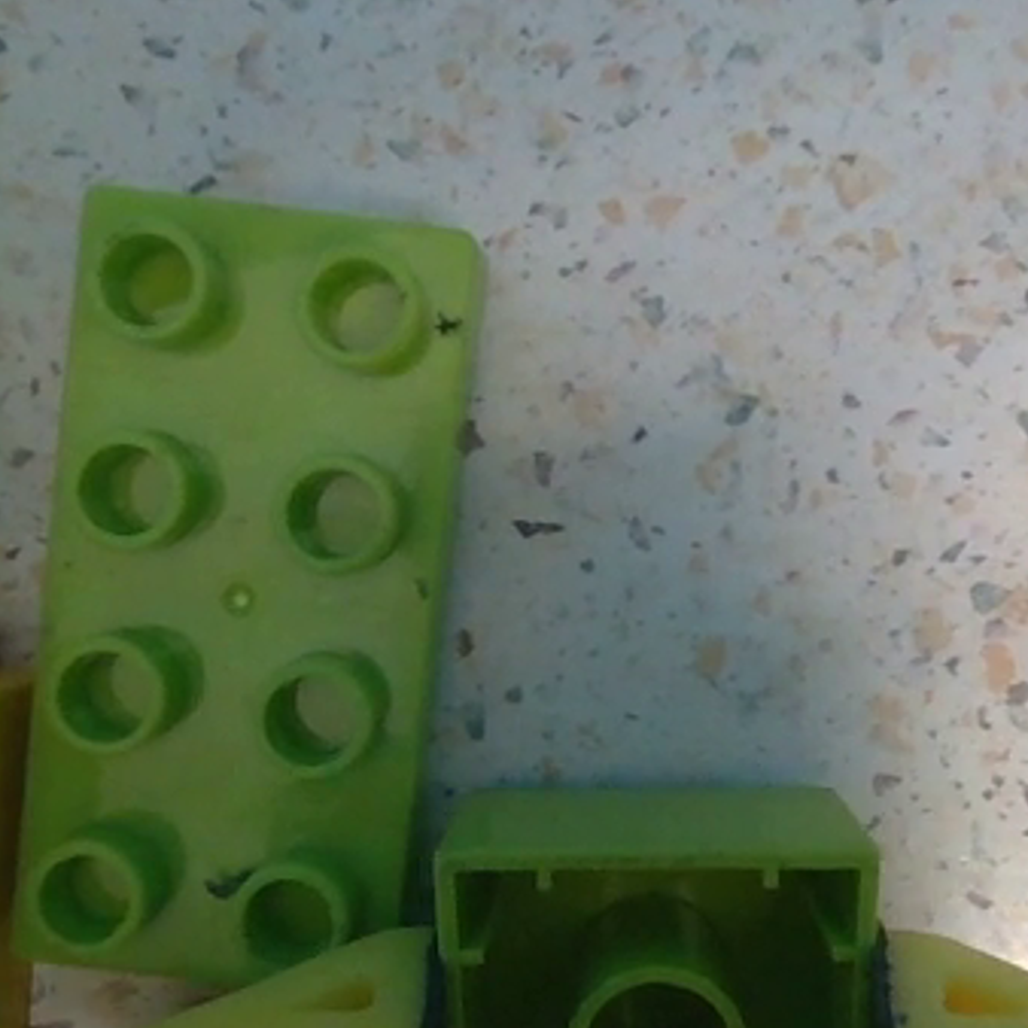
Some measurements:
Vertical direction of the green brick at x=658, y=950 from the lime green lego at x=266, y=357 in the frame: down
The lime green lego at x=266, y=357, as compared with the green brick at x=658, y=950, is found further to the left in the image.
